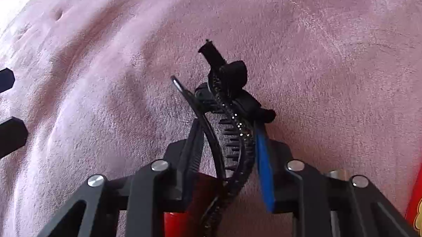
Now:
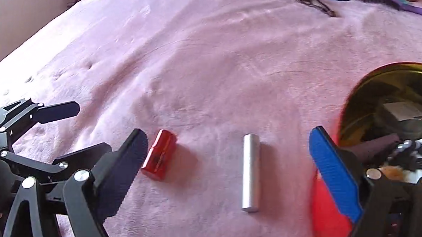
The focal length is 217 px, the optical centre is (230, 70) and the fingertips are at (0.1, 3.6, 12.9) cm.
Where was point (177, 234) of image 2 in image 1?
out of view
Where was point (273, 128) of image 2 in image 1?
[363, 149]
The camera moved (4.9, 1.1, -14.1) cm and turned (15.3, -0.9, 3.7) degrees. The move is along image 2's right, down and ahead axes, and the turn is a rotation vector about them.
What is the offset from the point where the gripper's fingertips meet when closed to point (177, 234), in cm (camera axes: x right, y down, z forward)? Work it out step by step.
Match in image 1: out of view, so can't triangulate
Estimated depth ~ 15.1 cm
Right of the camera ~ -4.8 cm
Down from the camera ~ 14.8 cm
Offset = (right, down, depth) - fingertips = (-4.8, 14.8, 15.1) - (0.1, 3.6, 12.9) = (-4.9, 11.2, 2.2) cm
Would the fingertips close on that exact spot? no
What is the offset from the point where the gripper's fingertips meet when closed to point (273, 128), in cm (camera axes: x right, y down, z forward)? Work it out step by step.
Match in image 1: (363, 149)
Lens distortion: too large to triangulate
Estimated depth ~ 24.3 cm
Right of the camera ~ 5.0 cm
Down from the camera ~ 6.8 cm
Offset = (right, down, depth) - fingertips = (5.0, 6.8, 24.3) - (0.1, 3.6, 12.9) = (4.9, 3.2, 11.4) cm
Would the fingertips close on that exact spot? no
